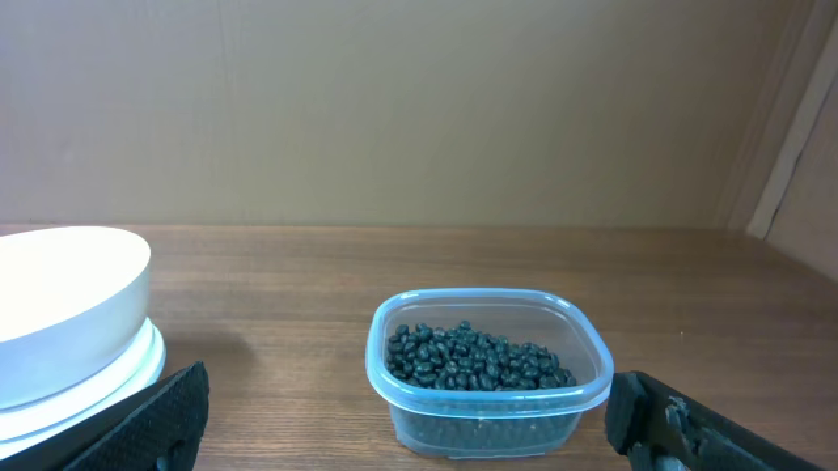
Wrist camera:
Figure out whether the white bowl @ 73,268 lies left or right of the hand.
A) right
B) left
B
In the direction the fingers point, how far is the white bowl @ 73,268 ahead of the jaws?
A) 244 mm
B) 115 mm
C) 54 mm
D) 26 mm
A
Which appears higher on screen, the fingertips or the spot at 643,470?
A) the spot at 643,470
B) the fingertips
B
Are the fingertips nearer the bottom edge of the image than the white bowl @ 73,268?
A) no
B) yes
B
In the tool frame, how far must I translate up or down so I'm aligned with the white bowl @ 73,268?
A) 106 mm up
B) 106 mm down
B
